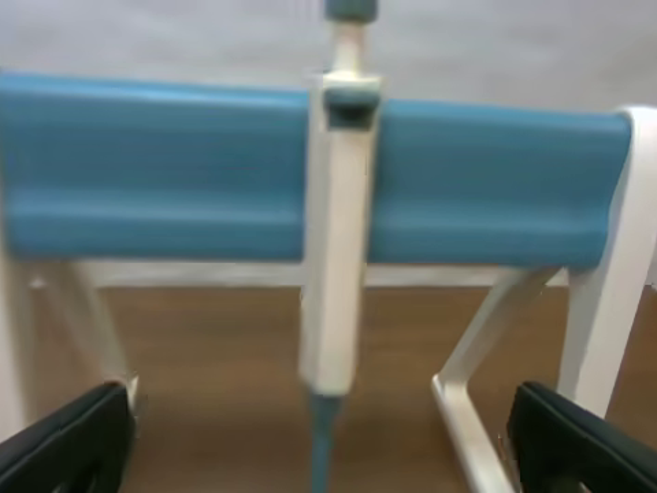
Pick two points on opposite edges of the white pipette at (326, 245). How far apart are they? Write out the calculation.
Physical size ≈ 2.6 cm
Endpoints: (304, 244), (365, 247)
Apparent size = √((365 - 304)² + (247 - 244)²) = 61 px
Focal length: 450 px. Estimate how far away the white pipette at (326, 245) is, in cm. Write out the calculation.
Distance from the camera = focal length · physical size / apparent size = 450 · 2.6 / 61 = 19.2 cm
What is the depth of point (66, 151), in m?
0.171
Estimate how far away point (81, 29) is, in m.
0.373
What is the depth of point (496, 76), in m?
0.434
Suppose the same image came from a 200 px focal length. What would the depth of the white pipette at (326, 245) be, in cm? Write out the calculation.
Distance from the camera = focal length · physical size / apparent size = 200 · 2.6 / 61 = 8.5 cm
